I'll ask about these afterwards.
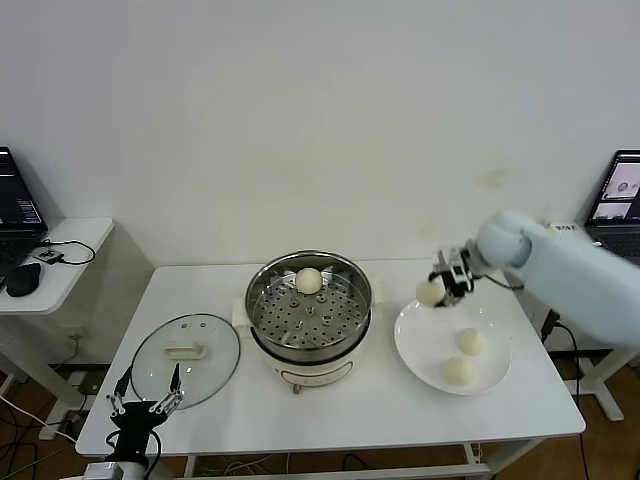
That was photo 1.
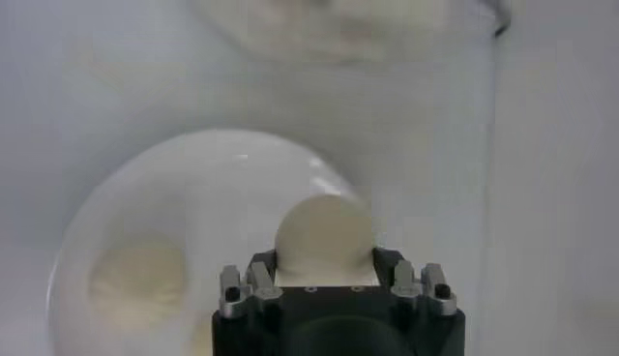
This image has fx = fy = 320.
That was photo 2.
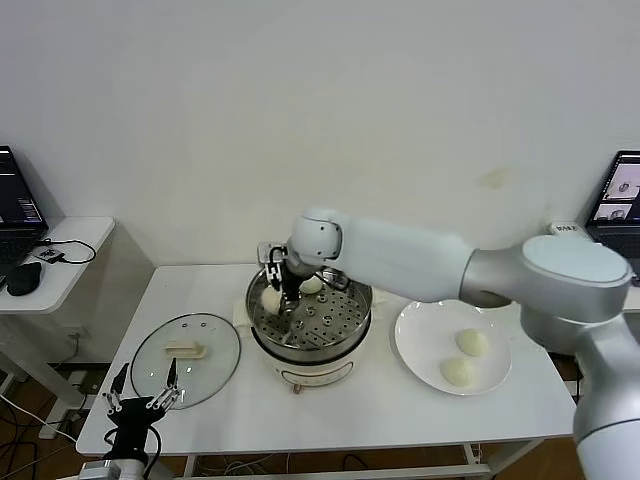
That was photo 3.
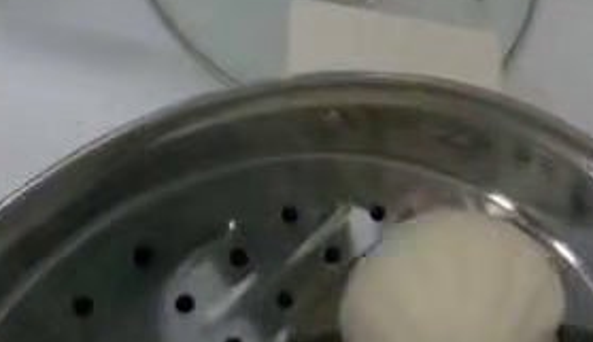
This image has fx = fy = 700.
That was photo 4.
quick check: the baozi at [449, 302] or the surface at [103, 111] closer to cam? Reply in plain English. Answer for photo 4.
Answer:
I'd say the baozi at [449, 302].
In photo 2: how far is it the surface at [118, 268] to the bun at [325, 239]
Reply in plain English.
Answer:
Around 19.6 cm, point to point.
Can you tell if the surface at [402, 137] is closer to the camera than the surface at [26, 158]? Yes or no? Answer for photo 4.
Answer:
Yes.
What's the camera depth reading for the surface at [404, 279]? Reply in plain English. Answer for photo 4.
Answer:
I'd say 22.5 cm.
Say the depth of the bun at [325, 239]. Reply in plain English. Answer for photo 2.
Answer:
Depth: 22.6 cm.
